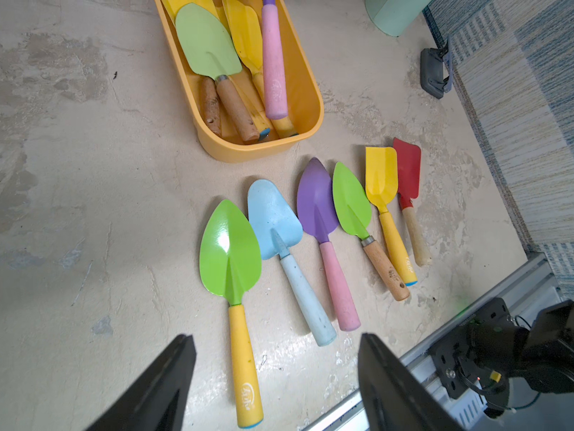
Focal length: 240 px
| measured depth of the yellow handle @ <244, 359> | 24.8 cm |
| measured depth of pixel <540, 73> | 48.8 cm |
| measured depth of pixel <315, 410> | 28.8 cm |
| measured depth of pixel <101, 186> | 24.4 cm |
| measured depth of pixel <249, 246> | 28.5 cm |
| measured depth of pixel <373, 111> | 43.7 cm |
